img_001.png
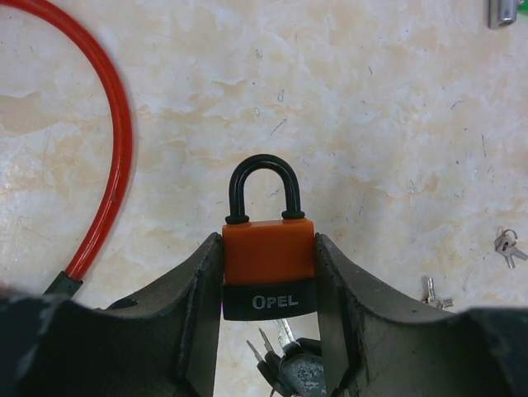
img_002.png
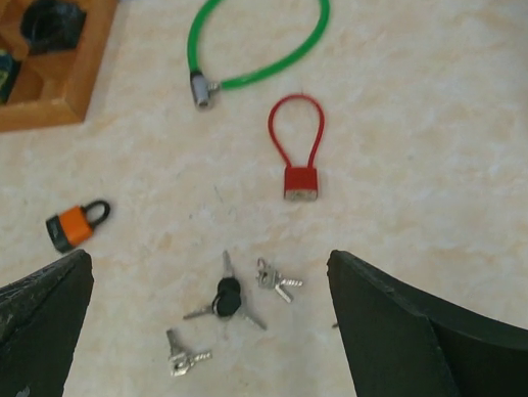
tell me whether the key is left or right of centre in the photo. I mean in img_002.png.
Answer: Left
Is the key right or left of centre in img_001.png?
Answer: Right
